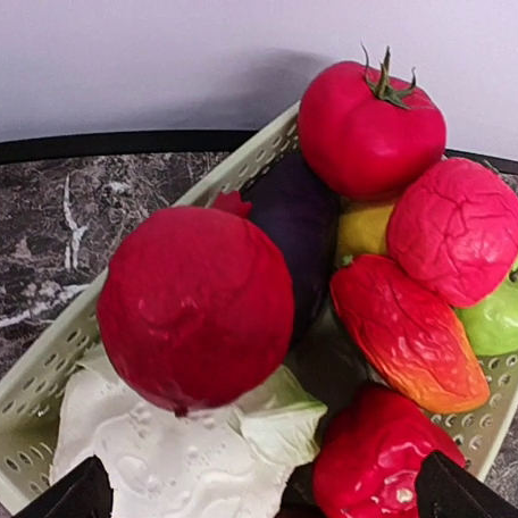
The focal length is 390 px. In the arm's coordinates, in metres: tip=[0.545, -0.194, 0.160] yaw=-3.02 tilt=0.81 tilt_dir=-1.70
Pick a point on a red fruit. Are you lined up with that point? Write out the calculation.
Red fruit: pixel (195, 301)
Spot straight below the gripper: (228, 458)
Offset right in the picture: about -0.018 m
Offset up in the picture: about 0.050 m
Picture right, in the arm's axes = (cos(yaw), sin(yaw)) = (cos(-3.02), sin(-3.02)) = (-0.993, -0.121)
Picture up, in the arm's axes = (-sin(yaw), cos(yaw)) = (0.121, -0.993)
Move = offset right * picture right + offset up * picture up = -0.018 * (-0.993, -0.121) + 0.050 * (0.121, -0.993) = (0.024, -0.047) m
New position = tip + move = (0.545, -0.194) + (0.024, -0.047) = (0.569, -0.241) m
Length of the move = sqrt(0.024^2 + (-0.047)^2) = 0.053 m
Lined up (within 0.02 m)? 0.053 >= 0.02, so no
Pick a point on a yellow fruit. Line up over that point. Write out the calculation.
Yellow fruit: pixel (362, 222)
Spot straight below the gripper: (228, 458)
Offset right in the picture: about 0.080 m
Offset up in the picture: about 0.123 m
Picture right, in the arm's axes = (cos(yaw), sin(yaw)) = (cos(-3.02), sin(-3.02)) = (-0.993, -0.121)
Picture up, in the arm's axes = (-sin(yaw), cos(yaw)) = (0.121, -0.993)
Move = offset right * picture right + offset up * picture up = 0.080 * (-0.993, -0.121) + 0.123 * (0.121, -0.993) = (-0.065, -0.132) m
New position = tip + move = (0.545, -0.194) + (-0.065, -0.132) = (0.480, -0.326) m
Length of the move = sqrt((-0.065)^2 + (-0.132)^2) = 0.147 m
Lined up before the move (within 0.02 m)? 0.147 >= 0.02, so no
